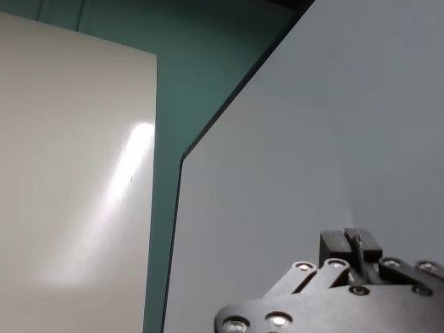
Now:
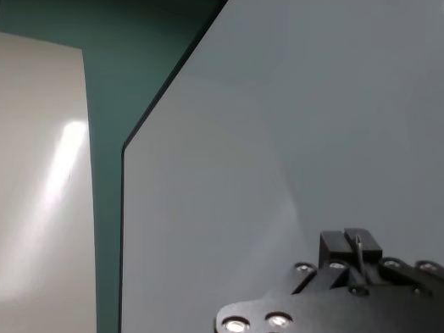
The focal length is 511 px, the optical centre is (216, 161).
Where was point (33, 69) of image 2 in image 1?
[109, 71]
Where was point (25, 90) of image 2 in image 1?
[99, 91]
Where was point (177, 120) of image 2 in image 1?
[236, 137]
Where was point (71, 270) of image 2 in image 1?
[125, 270]
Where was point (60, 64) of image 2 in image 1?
[134, 68]
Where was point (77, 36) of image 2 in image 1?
[153, 41]
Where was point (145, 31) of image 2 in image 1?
[219, 40]
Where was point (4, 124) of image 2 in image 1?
[77, 123]
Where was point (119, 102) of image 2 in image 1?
[187, 109]
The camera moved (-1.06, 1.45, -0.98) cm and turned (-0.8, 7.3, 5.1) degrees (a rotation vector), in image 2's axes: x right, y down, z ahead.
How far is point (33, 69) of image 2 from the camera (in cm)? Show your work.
Match in image 1: (109, 71)
Lens distortion: small
With the camera's turn undone = (109, 71) rotated by (0.8, -7.3, -5.1) degrees = (30, 73)
Shift in y = 73 - 69 = 4 px, too small to triangulate
Depth ≈ 170.9 cm
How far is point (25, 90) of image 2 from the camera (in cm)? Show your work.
Match in image 1: (99, 91)
Lens distortion: small
With the camera's turn undone = (99, 91) rotated by (0.8, -7.3, -5.1) degrees = (21, 95)
Shift in y = 95 - 90 = 5 px, too small to triangulate
Depth ≈ 162.8 cm
